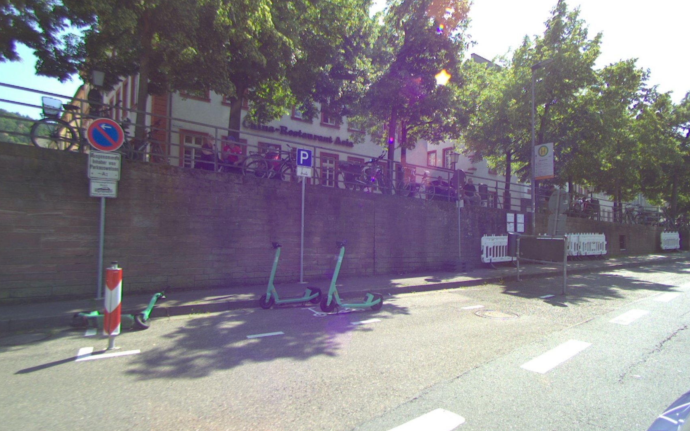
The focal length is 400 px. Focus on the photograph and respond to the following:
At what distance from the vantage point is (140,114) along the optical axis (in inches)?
362

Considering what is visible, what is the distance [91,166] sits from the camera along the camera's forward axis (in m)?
7.38

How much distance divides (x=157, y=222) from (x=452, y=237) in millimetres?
8519

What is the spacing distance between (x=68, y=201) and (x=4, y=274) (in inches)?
58.1

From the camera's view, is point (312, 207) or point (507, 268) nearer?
point (312, 207)

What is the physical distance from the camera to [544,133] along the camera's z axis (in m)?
17.5

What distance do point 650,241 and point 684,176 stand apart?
11652 mm

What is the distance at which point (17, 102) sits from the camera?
23.9 feet

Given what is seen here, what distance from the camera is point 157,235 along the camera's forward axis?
317 inches

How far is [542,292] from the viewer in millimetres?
8905

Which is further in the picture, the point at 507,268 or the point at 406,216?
the point at 507,268

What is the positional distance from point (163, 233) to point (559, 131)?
15492mm

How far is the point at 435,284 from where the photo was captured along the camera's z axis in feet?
31.2

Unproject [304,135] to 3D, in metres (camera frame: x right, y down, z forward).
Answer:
(-2.41, -4.60, 23.93)

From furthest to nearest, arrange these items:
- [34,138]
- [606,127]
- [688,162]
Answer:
[688,162]
[606,127]
[34,138]

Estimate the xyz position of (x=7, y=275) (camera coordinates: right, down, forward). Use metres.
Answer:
(-5.65, 0.97, 6.79)

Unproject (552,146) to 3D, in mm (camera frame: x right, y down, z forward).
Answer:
(9040, -2880, 17324)

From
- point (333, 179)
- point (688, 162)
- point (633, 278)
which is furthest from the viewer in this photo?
point (688, 162)

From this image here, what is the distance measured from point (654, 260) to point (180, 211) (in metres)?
17.9

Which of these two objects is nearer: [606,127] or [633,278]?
[633,278]

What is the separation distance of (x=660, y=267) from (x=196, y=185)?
53.5ft

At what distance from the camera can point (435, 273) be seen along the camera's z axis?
445 inches

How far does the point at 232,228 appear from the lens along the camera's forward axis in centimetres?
887
